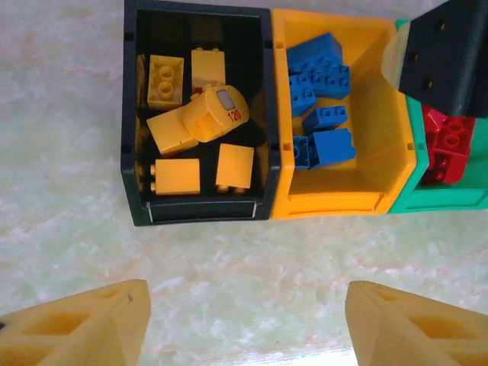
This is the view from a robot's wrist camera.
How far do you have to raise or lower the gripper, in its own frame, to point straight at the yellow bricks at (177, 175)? Down: 5.1 cm
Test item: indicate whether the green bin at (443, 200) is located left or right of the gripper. Right
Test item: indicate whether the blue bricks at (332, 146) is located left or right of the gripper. Right
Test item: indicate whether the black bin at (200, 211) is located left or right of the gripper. Left
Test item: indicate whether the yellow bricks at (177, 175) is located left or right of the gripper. Left
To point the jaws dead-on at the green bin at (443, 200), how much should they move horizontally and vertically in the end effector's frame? Right: 19.9 cm and down: 9.1 cm
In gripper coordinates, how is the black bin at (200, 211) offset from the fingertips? Left: 4.2 cm, down: 7.6 cm and forward: 14.5 cm
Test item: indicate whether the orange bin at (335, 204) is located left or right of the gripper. Right
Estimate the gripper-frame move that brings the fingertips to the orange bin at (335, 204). Right: 8.1 cm, down: 8.3 cm and forward: 16.9 cm
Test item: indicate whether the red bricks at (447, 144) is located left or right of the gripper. Right
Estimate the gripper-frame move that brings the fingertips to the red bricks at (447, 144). Right: 20.3 cm, down: 4.1 cm and forward: 21.8 cm
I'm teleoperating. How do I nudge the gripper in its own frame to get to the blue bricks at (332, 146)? Right: 8.2 cm, down: 4.0 cm and forward: 20.8 cm
